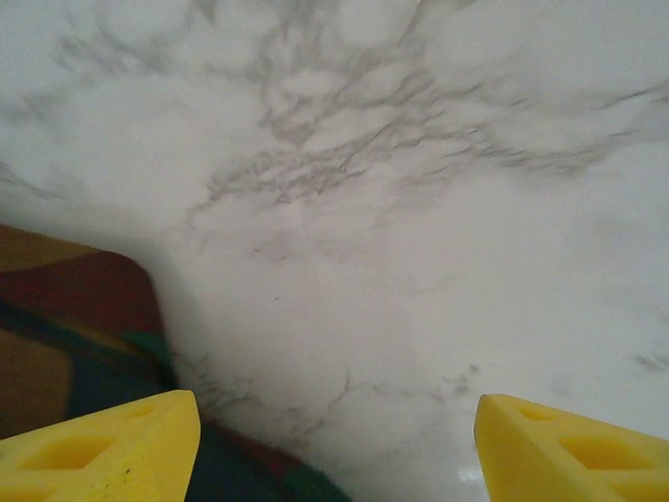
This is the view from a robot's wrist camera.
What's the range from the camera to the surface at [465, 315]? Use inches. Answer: Maybe 6.7 in.
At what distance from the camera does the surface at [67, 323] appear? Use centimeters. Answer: Looks like 16.0 cm.
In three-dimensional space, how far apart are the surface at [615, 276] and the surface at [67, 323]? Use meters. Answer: Approximately 0.217 m.
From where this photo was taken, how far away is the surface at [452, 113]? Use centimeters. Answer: That's 16.1 cm.
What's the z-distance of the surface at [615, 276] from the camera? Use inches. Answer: The depth is 6.4 in.
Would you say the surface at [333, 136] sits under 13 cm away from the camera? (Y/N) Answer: N.
